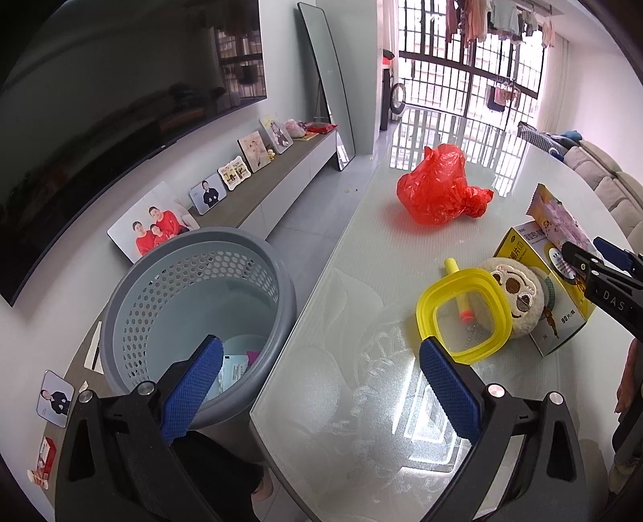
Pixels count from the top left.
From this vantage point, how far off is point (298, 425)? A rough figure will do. Approximately 14 centimetres.
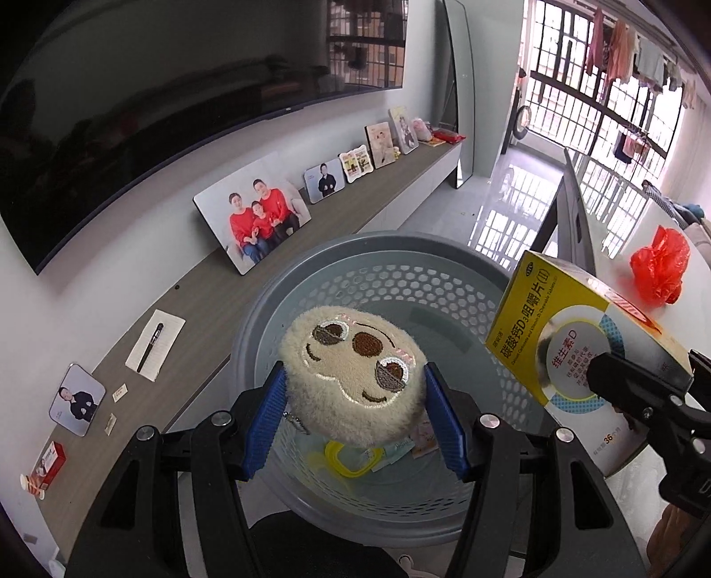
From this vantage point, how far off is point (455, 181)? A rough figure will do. Approximately 175 centimetres.
